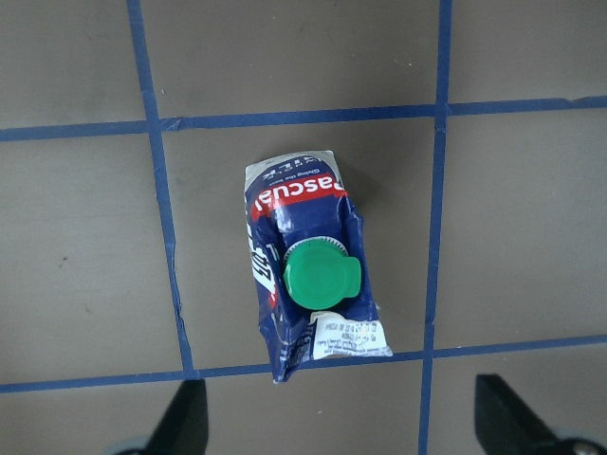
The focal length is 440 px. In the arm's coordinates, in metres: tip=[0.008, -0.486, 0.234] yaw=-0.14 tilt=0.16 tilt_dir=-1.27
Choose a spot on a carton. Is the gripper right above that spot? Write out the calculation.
Carton: pixel (309, 285)
Going straight down, the gripper lands at: (323, 323)
Offset right in the image: about -0.006 m
Offset up in the image: about 0.020 m
Image right, in the arm's axes = (cos(yaw), sin(yaw)) = (cos(-0.14), sin(-0.14)) = (0.990, -0.140)
Image up, in the arm's axes = (-sin(yaw), cos(yaw)) = (0.140, 0.990)
Move = offset right * image right + offset up * image up = -0.006 * (0.990, -0.140) + 0.020 * (0.140, 0.990) = (-0.003, 0.021) m
Goal = tip + move = (0.008, -0.486) + (-0.003, 0.021) = (0.005, -0.465) m
Length of the move = sqrt((-0.003)^2 + 0.021^2) = 0.021 m
Lined up (within 0.02 m)? 0.021 >= 0.02, so no
